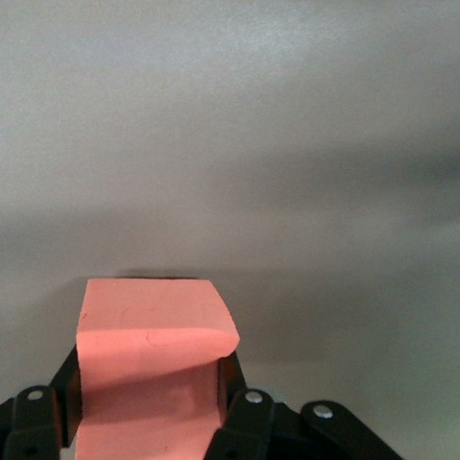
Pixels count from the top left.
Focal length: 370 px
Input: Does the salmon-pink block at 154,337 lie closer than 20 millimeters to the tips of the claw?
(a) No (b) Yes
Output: (a) No
